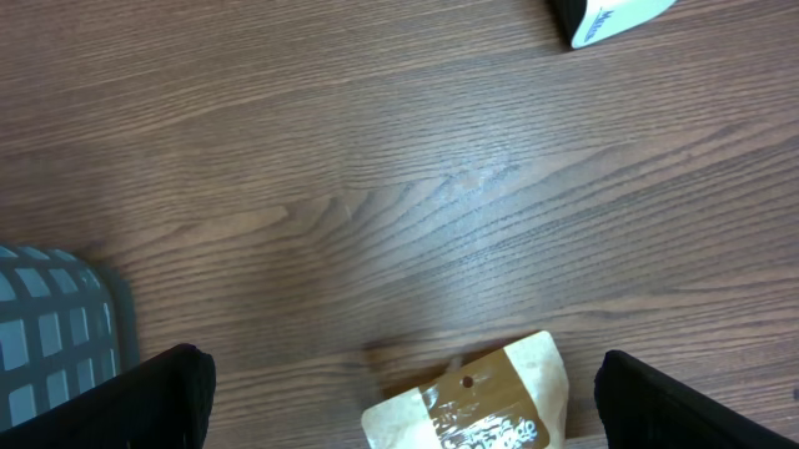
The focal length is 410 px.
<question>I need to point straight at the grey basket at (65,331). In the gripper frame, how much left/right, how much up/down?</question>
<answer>left 192 millimetres; down 84 millimetres</answer>
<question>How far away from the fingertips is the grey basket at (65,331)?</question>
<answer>235 millimetres</answer>
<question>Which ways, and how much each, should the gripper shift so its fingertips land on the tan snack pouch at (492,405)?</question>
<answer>right 62 millimetres; down 155 millimetres; forward 118 millimetres</answer>
